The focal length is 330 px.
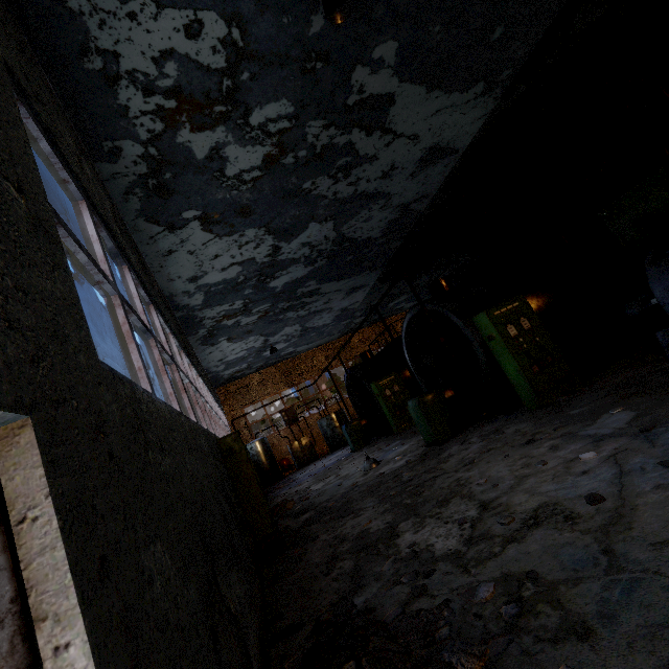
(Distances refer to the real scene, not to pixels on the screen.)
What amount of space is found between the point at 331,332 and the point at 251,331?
814 centimetres

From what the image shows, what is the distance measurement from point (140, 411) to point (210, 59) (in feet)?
16.4

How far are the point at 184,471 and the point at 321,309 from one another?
568 inches

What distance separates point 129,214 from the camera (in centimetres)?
640

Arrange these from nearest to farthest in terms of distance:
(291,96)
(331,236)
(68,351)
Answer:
1. (68,351)
2. (291,96)
3. (331,236)

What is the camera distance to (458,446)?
7590 millimetres

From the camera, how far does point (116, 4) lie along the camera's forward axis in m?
3.75

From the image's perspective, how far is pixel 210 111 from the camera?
5.32 metres

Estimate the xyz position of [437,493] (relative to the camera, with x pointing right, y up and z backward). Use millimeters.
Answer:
(1664, -2576, -5406)

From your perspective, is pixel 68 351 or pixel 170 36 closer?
pixel 68 351

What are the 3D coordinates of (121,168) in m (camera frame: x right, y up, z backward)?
(-3.50, 2.73, -5.51)

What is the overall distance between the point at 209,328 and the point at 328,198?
704 cm

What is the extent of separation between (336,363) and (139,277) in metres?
19.6

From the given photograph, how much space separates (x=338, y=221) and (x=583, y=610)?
9.55m

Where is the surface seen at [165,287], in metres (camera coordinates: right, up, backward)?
(-4.60, 1.27, -9.12)

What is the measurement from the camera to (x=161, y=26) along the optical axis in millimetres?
4102

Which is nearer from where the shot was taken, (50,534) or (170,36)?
(50,534)

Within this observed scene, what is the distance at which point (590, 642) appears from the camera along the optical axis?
1950mm

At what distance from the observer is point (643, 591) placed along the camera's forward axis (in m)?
2.10

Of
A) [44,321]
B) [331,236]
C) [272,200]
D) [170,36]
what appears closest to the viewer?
[44,321]

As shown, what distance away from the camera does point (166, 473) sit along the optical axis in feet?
7.49

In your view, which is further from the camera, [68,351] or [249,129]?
[249,129]

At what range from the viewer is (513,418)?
300 inches
